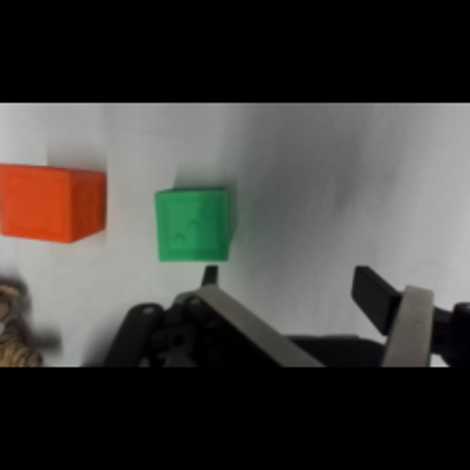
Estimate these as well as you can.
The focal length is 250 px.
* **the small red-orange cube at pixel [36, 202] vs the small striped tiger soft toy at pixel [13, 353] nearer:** small red-orange cube
